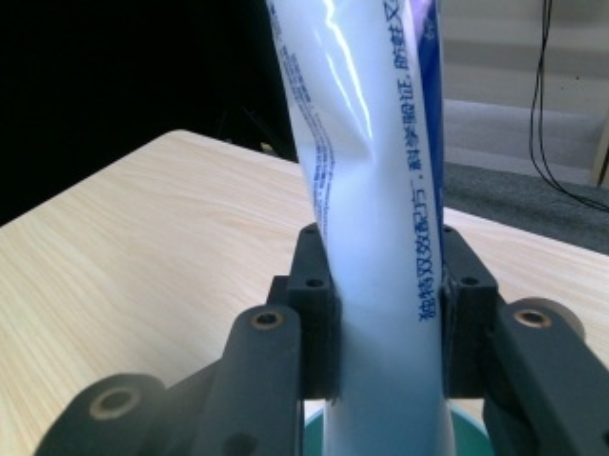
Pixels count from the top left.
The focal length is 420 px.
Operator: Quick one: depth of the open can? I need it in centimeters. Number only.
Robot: Not in this picture
